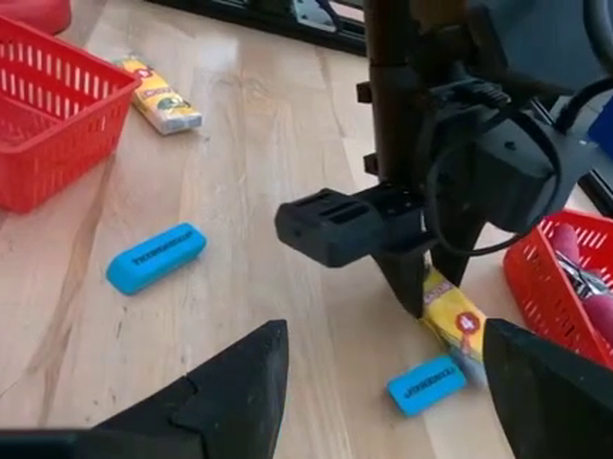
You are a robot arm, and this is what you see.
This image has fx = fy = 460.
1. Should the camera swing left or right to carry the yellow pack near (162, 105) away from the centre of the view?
Right
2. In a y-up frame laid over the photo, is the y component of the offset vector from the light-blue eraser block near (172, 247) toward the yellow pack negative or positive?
Positive
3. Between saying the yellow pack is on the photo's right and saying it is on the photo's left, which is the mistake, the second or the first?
The first
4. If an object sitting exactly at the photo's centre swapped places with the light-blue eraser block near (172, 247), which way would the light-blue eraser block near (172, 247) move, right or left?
Right
